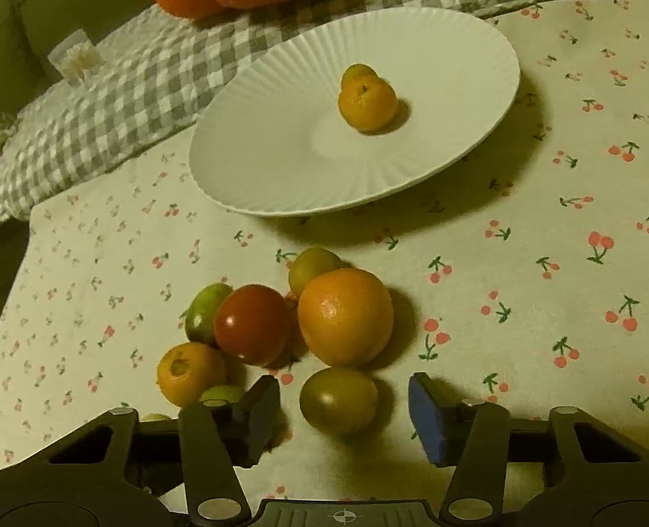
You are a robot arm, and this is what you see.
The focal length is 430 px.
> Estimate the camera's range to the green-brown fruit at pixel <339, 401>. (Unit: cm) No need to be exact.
About 16 centimetres.
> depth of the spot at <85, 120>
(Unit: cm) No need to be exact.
About 42 centimetres.
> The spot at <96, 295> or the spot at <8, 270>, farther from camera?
The spot at <8, 270>.
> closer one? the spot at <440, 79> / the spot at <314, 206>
The spot at <314, 206>.
